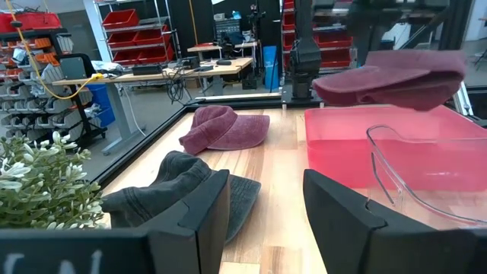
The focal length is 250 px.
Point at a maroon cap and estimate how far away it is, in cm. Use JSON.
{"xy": [224, 130], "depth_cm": 53.0}
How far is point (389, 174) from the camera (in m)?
0.340
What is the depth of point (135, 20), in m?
3.491
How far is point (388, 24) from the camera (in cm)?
36.0
